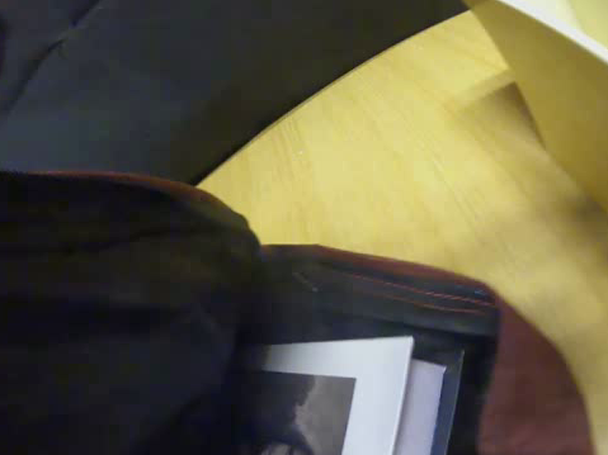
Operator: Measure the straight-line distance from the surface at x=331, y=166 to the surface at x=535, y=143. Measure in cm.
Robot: about 21.0 cm
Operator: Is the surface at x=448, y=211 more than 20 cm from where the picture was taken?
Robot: yes
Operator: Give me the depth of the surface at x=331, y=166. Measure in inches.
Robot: about 16.9 in
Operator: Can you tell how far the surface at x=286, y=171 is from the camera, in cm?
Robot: about 48.3 cm
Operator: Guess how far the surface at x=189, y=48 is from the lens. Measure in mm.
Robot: about 421 mm
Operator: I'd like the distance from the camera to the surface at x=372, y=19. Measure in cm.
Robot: about 44.2 cm
